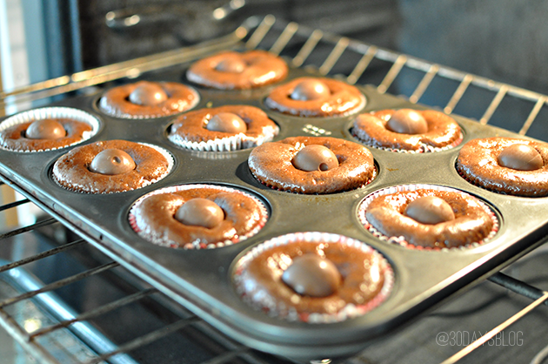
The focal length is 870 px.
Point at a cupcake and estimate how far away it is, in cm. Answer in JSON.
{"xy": [313, 277], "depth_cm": 37.1}
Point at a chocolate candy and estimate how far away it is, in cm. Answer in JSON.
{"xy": [312, 276], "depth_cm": 37.1}
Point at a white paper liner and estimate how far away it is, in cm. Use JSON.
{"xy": [290, 312], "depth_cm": 36.1}
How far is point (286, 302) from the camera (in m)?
0.365
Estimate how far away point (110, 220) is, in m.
0.429
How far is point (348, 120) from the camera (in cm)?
54.5
